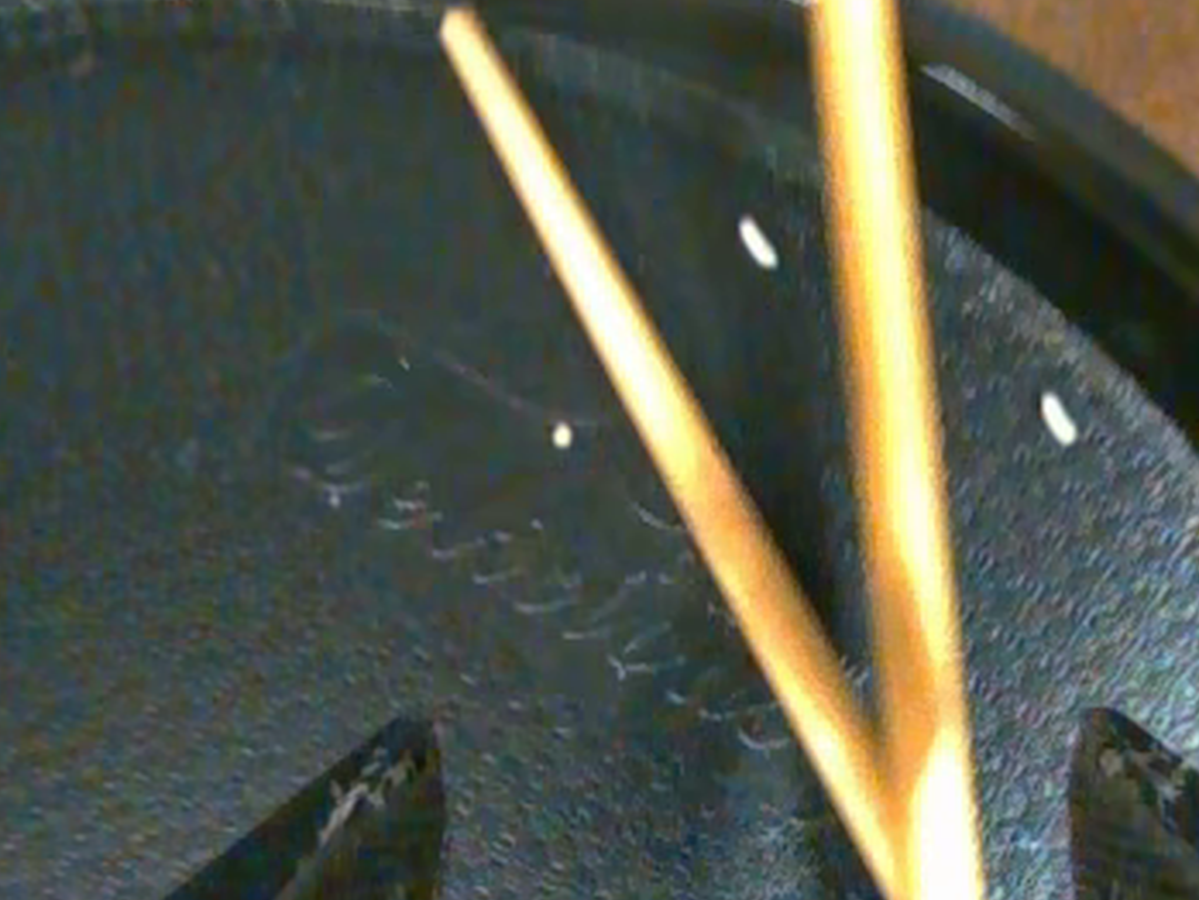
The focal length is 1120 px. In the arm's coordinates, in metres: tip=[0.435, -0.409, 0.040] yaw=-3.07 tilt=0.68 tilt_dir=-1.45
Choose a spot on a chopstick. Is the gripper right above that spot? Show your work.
Chopstick: at (750, 571)
Where the gripper would land: (766, 734)
Gap right in the picture ≈ -0.002 m
Gap up in the picture ≈ 0.019 m
Picture right, in the arm's axes = (cos(yaw), sin(yaw)) = (cos(-3.07), sin(-3.07)) = (-0.997, -0.072)
Picture up, in the arm's axes = (-sin(yaw), cos(yaw)) = (0.072, -0.997)
Move = gap right × picture right + gap up × picture up = -0.002 × (-0.997, -0.072) + 0.019 × (0.072, -0.997) = (0.003, -0.019) m
Target = tip + move = (0.435, -0.409) + (0.003, -0.019) = (0.438, -0.428) m
Length of the move = √(0.003² + (-0.019)²) = 0.019 m
Lined up (within 0.02 m)? 0.019 < 0.02, so yes
